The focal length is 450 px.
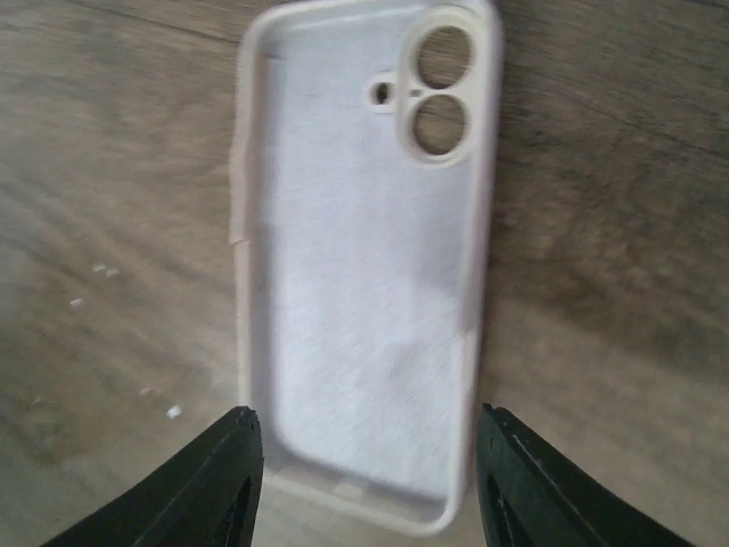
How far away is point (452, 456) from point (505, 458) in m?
0.057

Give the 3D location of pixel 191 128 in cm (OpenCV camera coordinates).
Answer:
(-6.2, -5.3, 16.1)

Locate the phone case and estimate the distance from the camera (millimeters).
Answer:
(365, 251), 137 millimeters

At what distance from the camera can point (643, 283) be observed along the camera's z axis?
110mm

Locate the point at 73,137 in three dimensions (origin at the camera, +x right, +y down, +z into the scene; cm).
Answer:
(-12.3, -5.8, 18.7)

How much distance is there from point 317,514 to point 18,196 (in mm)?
198

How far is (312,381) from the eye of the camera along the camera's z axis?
152mm

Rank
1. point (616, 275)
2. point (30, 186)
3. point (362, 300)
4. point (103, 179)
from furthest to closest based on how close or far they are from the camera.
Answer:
point (30, 186)
point (103, 179)
point (362, 300)
point (616, 275)

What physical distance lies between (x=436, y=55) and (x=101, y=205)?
0.487ft

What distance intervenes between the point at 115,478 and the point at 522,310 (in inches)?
7.95

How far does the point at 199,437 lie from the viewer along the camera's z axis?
77 millimetres

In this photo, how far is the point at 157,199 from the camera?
0.172 m

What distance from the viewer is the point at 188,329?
0.575ft

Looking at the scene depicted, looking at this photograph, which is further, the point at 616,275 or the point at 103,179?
the point at 103,179

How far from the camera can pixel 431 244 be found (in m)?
0.127

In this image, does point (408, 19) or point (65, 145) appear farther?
point (65, 145)

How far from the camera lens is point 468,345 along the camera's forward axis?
0.126m

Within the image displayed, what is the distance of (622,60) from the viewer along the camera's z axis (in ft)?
0.346
